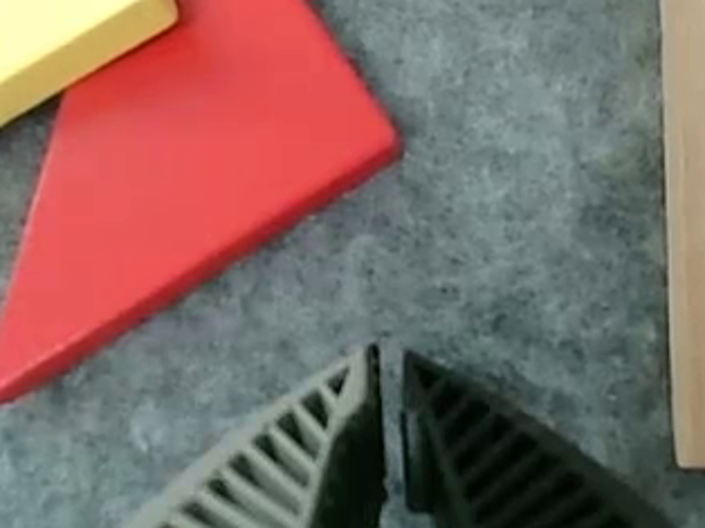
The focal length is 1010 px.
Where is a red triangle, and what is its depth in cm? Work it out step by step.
Pixel: (236, 122)
Opposite edges: (65, 97), (355, 184)
Size in pixels = √((355 - 65)² + (184 - 97)²) = 303 px
True size ≈ 4.4 cm
Depth = focal length · true size / size in pixels = 1010 · 4.4 / 303 = 14.7 cm
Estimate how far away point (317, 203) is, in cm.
14.8
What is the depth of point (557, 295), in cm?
15.2
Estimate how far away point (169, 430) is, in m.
0.145
